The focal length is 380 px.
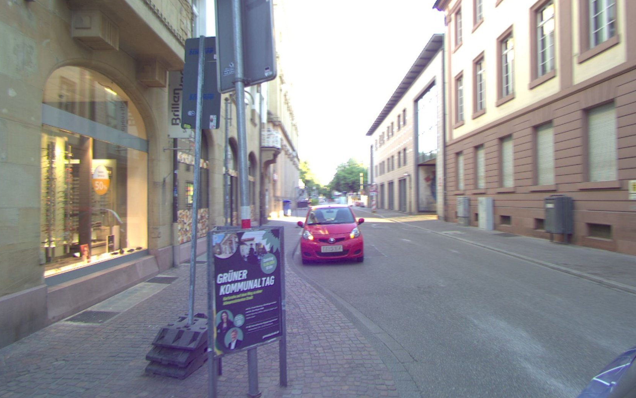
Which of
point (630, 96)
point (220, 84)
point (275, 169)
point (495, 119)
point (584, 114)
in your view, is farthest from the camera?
point (275, 169)

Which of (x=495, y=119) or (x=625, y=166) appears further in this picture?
(x=495, y=119)

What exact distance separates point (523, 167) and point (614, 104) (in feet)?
15.3

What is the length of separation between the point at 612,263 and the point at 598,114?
4.97 m

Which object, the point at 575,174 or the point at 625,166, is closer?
the point at 625,166

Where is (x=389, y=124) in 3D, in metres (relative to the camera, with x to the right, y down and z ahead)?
(8.28, -8.44, 44.42)

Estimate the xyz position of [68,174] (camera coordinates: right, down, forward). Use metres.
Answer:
(-3.65, -0.35, 5.36)

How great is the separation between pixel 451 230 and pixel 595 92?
26.8 ft

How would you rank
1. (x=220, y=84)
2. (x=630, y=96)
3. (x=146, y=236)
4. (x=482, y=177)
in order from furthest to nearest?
(x=482, y=177) > (x=630, y=96) > (x=146, y=236) > (x=220, y=84)

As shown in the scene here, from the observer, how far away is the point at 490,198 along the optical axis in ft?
58.0

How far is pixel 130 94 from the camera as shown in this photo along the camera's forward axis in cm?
663

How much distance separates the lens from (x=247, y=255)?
983 centimetres

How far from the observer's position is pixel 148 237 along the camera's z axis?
7.44m

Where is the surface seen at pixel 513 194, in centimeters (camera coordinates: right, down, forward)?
(815, -18, 1621)

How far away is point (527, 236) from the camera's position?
13.9m

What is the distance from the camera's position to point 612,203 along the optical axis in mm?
10823

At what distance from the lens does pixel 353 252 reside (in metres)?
9.19

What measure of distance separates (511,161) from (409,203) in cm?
1799

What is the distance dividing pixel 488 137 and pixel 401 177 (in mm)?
19844

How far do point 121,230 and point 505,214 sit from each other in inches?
610

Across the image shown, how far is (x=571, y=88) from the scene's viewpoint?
12.3m

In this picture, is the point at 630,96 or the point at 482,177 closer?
the point at 630,96

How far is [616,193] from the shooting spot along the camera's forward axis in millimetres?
10672
